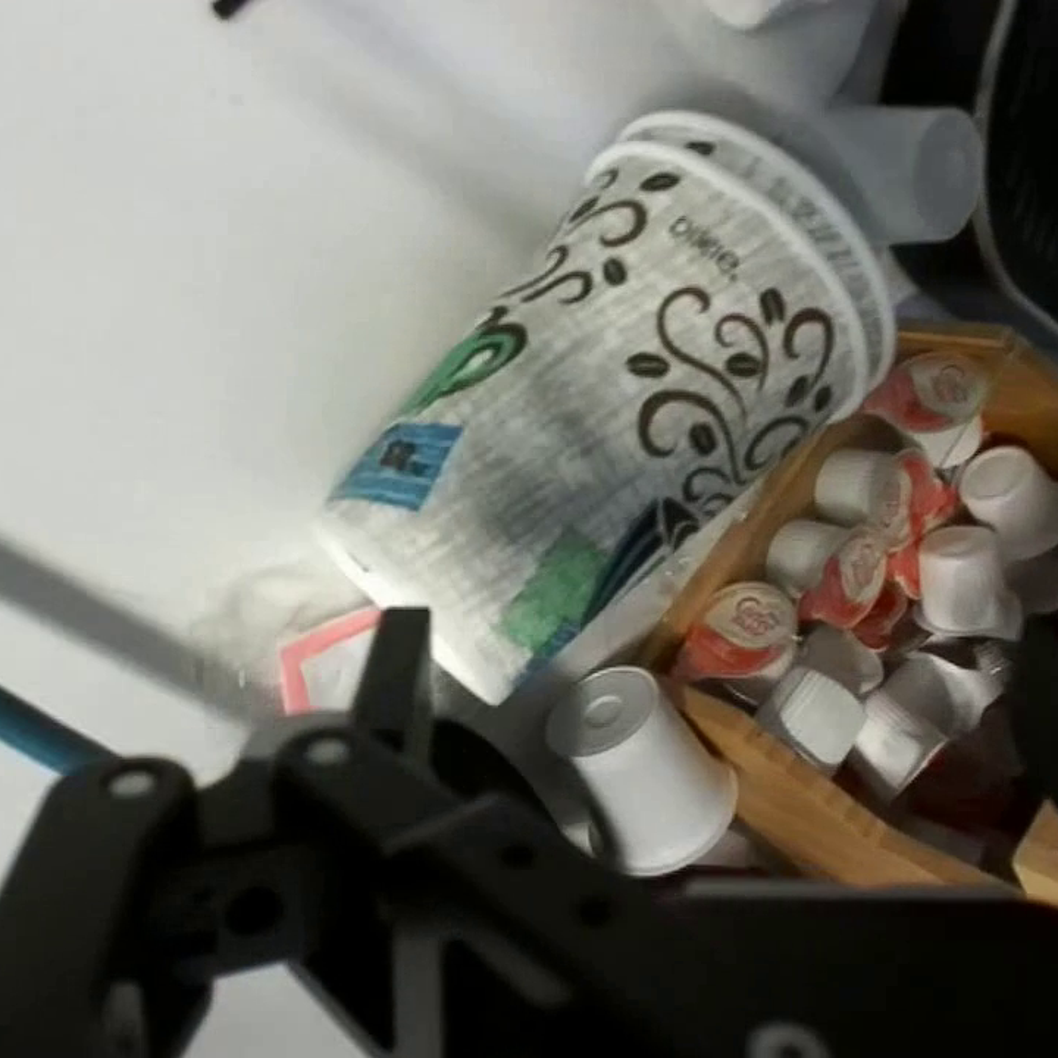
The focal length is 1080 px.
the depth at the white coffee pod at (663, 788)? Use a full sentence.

The white coffee pod at (663, 788) has a depth from the camera of 30.9 cm.

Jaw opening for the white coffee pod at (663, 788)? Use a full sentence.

Edge to edge, the white coffee pod at (663, 788) spans 3.5 cm.

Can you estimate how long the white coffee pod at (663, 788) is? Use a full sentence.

A ruler laid along the white coffee pod at (663, 788) would read about 6.1 cm.

